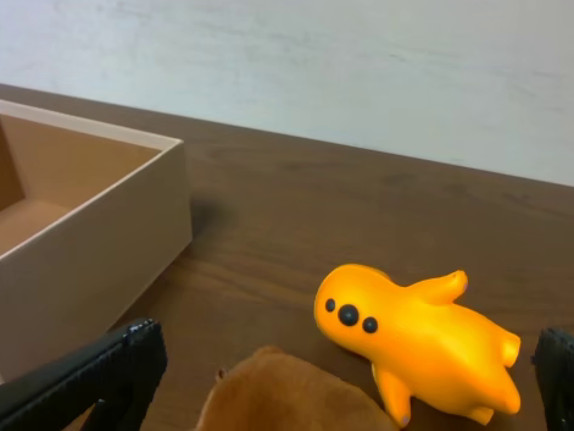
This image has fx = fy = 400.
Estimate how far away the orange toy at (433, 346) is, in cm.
25.8
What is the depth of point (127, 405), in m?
0.08
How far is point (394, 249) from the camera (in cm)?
41.1
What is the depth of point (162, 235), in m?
0.33
